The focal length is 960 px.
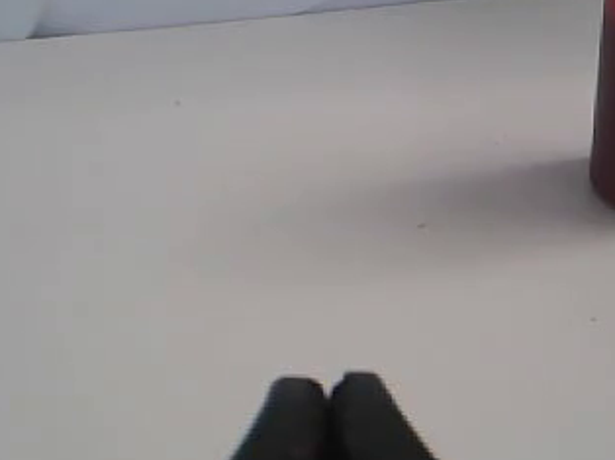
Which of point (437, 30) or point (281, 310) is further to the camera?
point (437, 30)

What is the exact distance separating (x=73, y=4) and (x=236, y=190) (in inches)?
9.48

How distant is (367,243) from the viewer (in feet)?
1.440

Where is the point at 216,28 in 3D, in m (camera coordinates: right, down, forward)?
(-0.062, -0.138, 0.659)

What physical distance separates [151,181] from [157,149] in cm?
3.2

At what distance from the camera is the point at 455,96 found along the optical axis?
545 mm

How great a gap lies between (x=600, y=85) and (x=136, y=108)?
0.273 meters

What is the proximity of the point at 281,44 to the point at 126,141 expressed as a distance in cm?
14.1

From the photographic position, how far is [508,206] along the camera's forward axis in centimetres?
45.2

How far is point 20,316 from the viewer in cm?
42.0

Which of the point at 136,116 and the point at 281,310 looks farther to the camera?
the point at 136,116

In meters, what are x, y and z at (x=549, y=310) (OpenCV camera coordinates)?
(0.098, 0.032, 0.389)

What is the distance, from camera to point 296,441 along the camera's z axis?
106 mm

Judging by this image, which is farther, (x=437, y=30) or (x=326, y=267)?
(x=437, y=30)

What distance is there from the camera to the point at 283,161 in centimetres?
50.6

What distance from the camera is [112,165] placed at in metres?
0.520

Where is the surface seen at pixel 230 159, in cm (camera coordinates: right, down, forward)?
(-4.1, -3.8, 51.3)

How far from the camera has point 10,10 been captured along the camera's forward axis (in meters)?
0.650

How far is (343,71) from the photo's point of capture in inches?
23.12

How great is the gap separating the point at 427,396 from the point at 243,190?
17.2 cm
